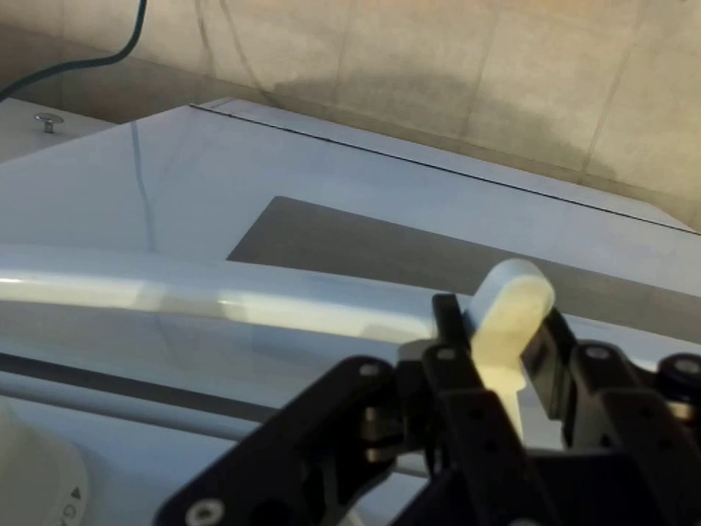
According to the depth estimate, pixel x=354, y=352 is 25.1 centimetres from the camera.
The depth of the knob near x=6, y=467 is 13.8 centimetres.
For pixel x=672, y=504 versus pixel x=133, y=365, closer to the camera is pixel x=672, y=504.
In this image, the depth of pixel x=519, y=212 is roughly 57.5 centimetres.
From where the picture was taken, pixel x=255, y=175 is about 47.5 centimetres away.
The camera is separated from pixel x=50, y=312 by 22.4 centimetres.
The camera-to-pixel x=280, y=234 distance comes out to 36.9 centimetres.
